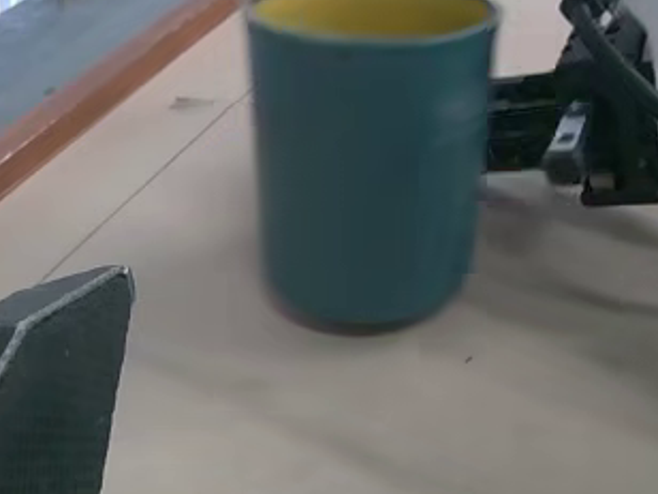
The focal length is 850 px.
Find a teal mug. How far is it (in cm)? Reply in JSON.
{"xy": [404, 195], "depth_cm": 24.6}
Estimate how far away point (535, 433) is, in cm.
24.2
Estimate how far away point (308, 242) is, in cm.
25.3
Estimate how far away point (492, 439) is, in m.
0.242
